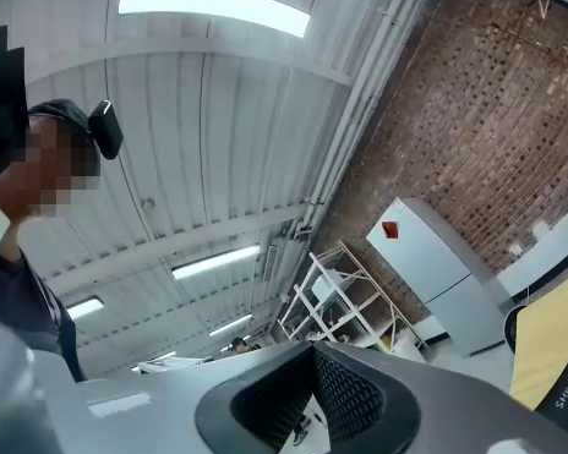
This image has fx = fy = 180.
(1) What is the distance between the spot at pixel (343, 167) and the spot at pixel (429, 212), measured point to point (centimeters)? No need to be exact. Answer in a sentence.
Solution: The spot at pixel (343, 167) and the spot at pixel (429, 212) sit about 121 cm from each other.
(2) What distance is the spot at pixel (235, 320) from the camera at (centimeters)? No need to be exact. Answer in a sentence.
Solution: From where the picture was taken, the spot at pixel (235, 320) is about 415 cm away.
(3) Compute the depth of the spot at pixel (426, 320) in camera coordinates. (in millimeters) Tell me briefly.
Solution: The spot at pixel (426, 320) sits 1690 mm from the camera.
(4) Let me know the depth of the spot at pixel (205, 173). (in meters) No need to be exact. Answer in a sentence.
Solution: The spot at pixel (205, 173) has a depth from the camera of 1.81 m.
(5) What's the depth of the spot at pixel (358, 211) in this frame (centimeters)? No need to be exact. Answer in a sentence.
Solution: Looking through the camera, the spot at pixel (358, 211) is about 234 cm away.
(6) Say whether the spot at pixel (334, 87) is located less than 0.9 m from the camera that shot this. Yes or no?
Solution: no
